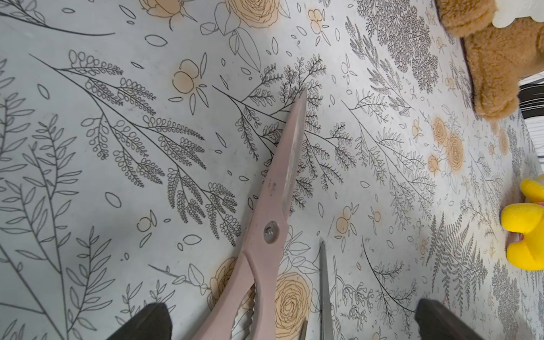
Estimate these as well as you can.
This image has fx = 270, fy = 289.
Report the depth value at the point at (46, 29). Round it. about 0.11m
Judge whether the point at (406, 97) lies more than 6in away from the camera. yes
